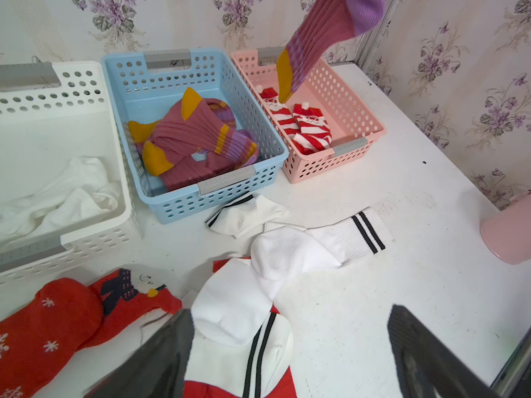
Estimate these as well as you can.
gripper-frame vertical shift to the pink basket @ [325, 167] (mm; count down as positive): 89
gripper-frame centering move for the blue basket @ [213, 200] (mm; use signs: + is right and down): [-122, 97]
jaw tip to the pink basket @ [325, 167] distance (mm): 375
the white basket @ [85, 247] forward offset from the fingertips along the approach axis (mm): 154
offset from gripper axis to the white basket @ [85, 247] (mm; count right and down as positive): [-241, 98]
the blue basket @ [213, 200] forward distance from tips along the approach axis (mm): 254
